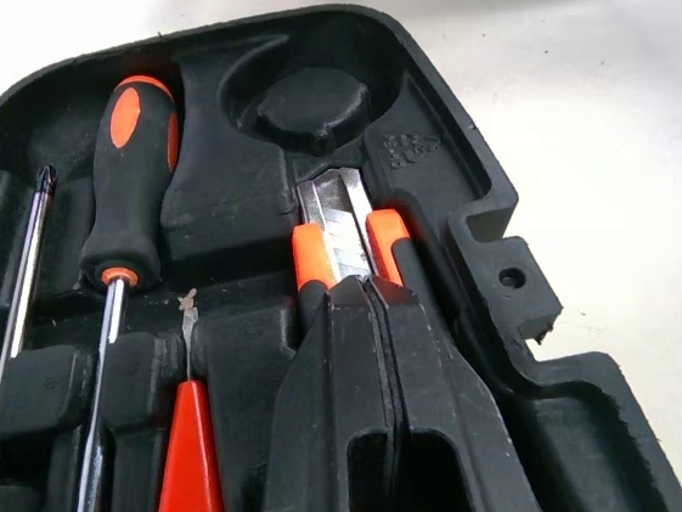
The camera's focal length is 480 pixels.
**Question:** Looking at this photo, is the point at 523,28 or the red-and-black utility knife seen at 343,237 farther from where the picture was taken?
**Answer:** the point at 523,28

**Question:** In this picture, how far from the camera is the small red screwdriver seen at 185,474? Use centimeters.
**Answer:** 8.5 cm

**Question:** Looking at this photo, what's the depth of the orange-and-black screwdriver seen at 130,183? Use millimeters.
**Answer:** 129 mm

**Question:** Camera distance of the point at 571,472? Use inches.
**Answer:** 3.1 in

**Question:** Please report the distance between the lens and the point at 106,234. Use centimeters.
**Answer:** 11.9 cm

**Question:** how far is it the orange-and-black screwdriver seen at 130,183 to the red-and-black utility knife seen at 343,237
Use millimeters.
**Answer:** 61 mm

